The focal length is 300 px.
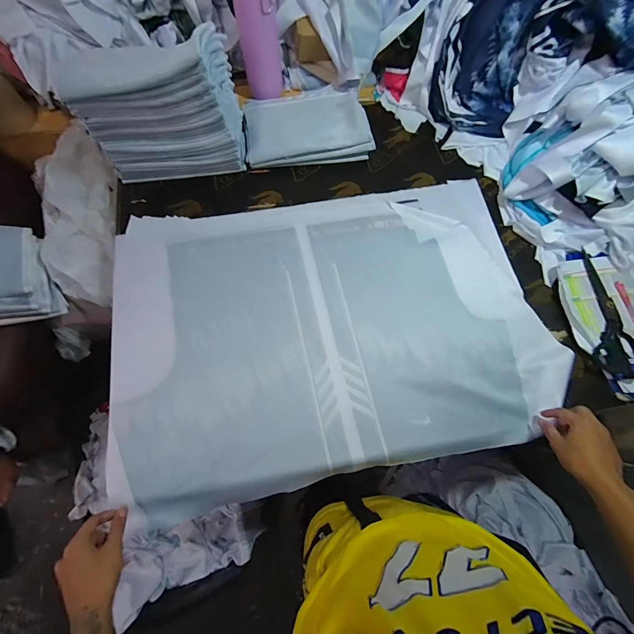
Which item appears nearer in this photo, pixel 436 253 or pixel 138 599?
pixel 436 253

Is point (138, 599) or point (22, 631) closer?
point (138, 599)

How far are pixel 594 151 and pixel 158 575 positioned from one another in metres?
1.504

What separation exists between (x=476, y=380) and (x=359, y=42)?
803 mm

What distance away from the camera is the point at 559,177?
2.086 feet

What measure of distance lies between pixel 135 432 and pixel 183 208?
0.505 meters

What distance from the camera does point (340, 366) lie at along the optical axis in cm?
62.0

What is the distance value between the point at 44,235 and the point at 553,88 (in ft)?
4.224

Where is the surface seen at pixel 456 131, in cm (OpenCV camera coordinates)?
(37.6, -49.9, 80.7)

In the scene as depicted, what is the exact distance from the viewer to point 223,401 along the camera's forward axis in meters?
0.594

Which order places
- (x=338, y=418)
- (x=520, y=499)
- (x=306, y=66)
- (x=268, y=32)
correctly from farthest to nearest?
(x=520, y=499) > (x=306, y=66) > (x=268, y=32) > (x=338, y=418)

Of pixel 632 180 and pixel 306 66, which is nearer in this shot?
pixel 632 180

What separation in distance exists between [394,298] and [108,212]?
2.446 feet

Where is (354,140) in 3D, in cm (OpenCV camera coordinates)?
(9.1, -43.2, 73.3)

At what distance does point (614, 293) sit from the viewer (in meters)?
0.650

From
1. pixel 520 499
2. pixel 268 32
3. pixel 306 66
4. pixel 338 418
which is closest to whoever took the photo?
pixel 338 418

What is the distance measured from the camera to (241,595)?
1.062m

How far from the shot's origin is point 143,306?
659 mm

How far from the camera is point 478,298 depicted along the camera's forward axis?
2.198 feet

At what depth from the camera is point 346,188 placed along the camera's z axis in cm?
75.4

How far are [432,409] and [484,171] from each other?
0.627m

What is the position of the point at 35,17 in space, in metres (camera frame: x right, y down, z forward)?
(-0.609, -0.647, 0.648)

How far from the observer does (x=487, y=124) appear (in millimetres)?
785
